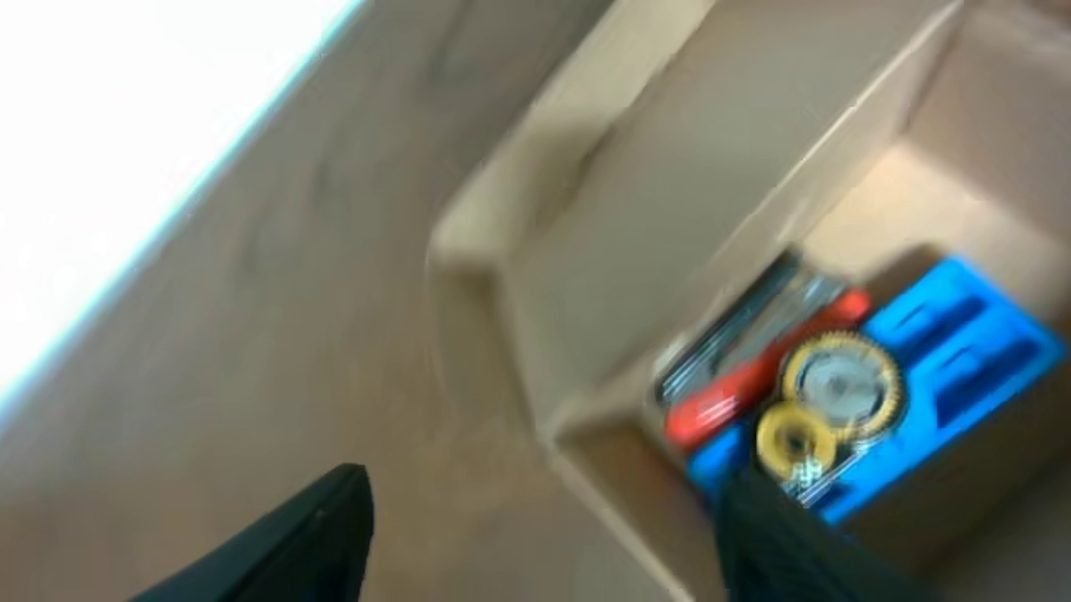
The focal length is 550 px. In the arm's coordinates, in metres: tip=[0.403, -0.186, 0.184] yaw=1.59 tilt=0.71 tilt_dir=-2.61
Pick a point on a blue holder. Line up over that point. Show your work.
Blue holder: pixel (973, 350)
Going straight down, the gripper lands at: (677, 428)
Offset right in the picture ≈ 0.115 m
Offset up in the picture ≈ 0.034 m
Picture right, in the arm's axes = (cos(yaw), sin(yaw)) = (cos(1.59), sin(1.59)) = (-0.019, 1.000)
Picture up, in the arm's axes = (-sin(yaw), cos(yaw)) = (-1.000, -0.019)
Move = offset right × picture right + offset up × picture up = 0.115 × (-0.019, 1.000) + 0.034 × (-1.000, -0.019) = (-0.036, 0.114) m
New position = tip + move = (0.403, -0.186) + (-0.036, 0.114) = (0.367, -0.072) m
Distance to move = √((-0.036)² + 0.114²) = 0.120 m
Lined up before the move (within 0.02 m)? 0.120 ≥ 0.02, so no
